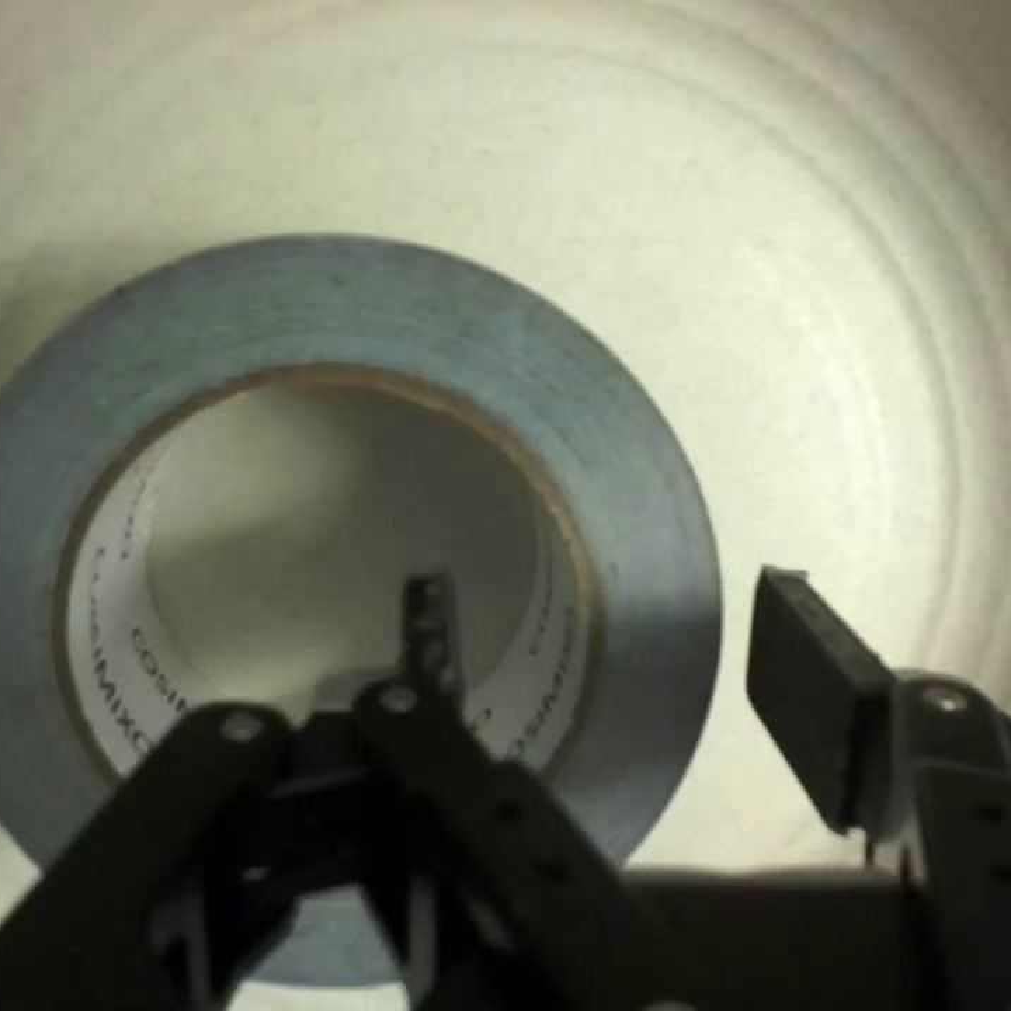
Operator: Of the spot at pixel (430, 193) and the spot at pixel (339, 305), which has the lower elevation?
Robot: the spot at pixel (430, 193)
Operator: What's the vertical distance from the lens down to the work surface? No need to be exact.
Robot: 0.20 metres
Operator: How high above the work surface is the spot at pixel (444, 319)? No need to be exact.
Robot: 0.05 metres
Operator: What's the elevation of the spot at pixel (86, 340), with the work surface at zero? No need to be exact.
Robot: 0.05 metres
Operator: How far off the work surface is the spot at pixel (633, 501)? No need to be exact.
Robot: 0.05 metres
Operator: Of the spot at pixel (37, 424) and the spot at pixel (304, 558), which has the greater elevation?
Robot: the spot at pixel (37, 424)
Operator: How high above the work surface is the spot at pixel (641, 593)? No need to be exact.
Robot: 0.05 metres
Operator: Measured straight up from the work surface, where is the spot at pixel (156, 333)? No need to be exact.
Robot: 0.05 metres
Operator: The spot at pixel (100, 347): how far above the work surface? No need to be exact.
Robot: 0.05 metres
